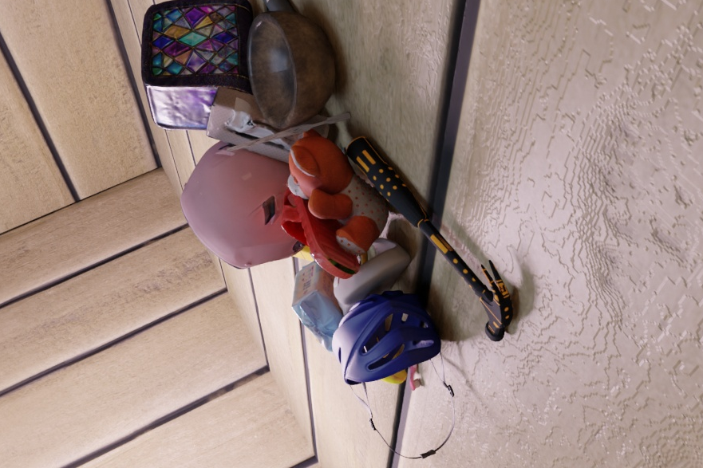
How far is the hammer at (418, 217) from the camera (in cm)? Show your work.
Edge pixels: (359, 136), (509, 325)
True span across the view ≈ 29.5 cm
Span in the image = √((509 - 359)² + (325 - 136)²) = 241 px
Focal length ≈ 730 px
Distance from the camera = focal length · true span / span in the image = 730 · 29.5 / 241 = 89.4 cm
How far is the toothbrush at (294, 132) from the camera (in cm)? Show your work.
Edge pixels: (225, 152), (350, 115)
True span across the view ≈ 18.0 cm
Span in the image = √((350 - 225)² + (152 - 115)²) = 130 px
Distance from the camera = focal length · true span / span in the image = 730 · 18.0 / 130 = 101.1 cm
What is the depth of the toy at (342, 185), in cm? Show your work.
Edge pixels: (293, 143), (378, 237)
True span across the view ≈ 17.6 cm
Span in the image = √((378 - 293)² + (237 - 143)²) = 127 px
Distance from the camera = focal length · true span / span in the image = 730 · 17.6 / 127 = 101.2 cm
